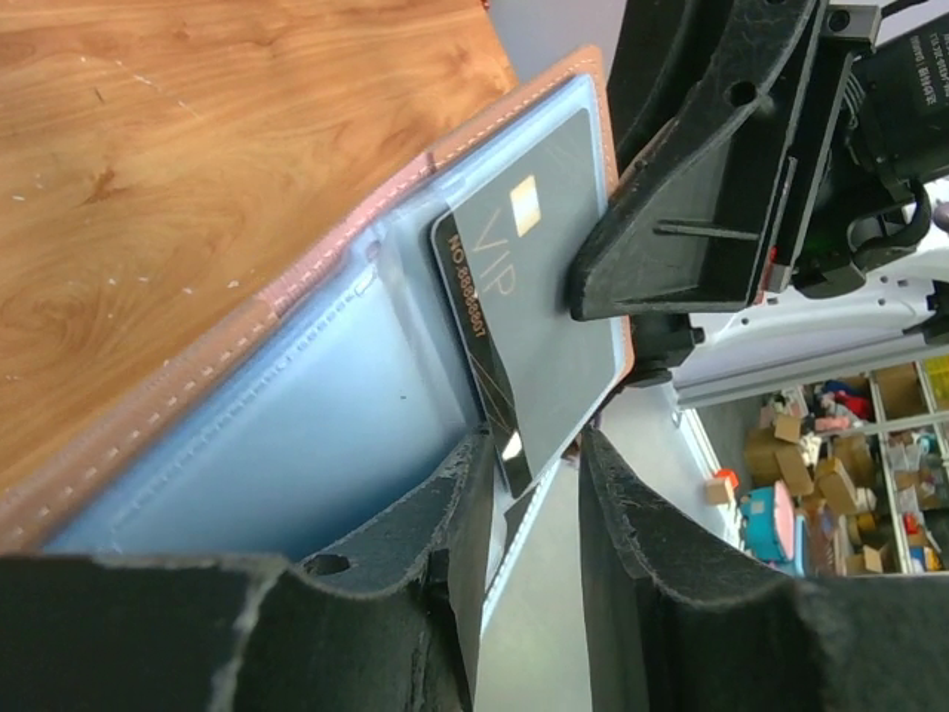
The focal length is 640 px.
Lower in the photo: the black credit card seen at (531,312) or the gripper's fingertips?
the gripper's fingertips
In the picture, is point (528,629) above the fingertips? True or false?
false
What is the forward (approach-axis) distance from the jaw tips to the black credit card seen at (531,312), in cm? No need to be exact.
2
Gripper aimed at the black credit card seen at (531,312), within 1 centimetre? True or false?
false
